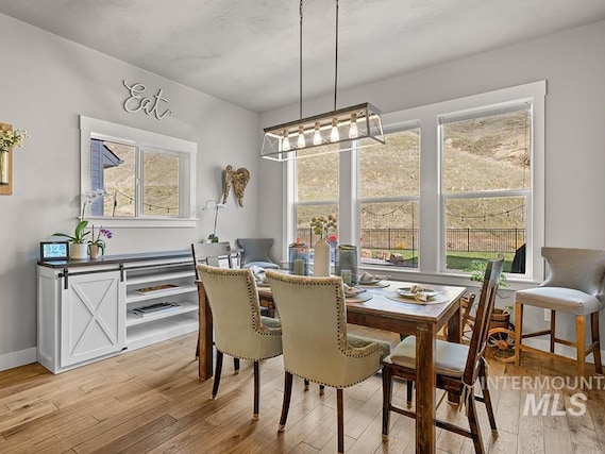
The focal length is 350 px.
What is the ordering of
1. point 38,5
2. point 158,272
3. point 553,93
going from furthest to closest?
point 158,272 → point 553,93 → point 38,5

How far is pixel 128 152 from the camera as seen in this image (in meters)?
3.83

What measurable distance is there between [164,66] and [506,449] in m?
4.36

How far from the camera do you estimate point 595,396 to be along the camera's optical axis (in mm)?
2481

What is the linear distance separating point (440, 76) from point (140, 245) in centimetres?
377

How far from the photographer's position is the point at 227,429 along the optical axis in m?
2.07

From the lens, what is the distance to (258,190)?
540cm

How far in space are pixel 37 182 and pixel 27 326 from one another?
127cm

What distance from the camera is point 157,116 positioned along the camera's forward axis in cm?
402

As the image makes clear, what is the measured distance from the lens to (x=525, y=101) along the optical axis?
3.41 m

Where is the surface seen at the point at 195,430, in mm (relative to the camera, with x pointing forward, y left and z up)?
(2054, 634, -1197)

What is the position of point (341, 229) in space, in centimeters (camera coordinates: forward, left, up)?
(457, -51, -3)

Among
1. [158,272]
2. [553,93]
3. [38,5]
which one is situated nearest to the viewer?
[38,5]

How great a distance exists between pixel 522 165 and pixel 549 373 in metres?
1.91

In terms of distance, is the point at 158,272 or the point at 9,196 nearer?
the point at 9,196

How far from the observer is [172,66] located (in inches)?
149

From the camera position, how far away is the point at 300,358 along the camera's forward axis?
1944 mm

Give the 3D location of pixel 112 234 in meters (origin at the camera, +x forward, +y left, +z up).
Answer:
(3.56, 1.95, -0.08)

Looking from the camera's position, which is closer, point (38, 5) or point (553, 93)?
point (38, 5)

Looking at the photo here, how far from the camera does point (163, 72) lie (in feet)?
12.9

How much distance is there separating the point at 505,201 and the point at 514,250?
0.50m

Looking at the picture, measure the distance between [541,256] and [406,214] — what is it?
139cm

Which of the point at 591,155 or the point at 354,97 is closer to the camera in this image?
the point at 591,155
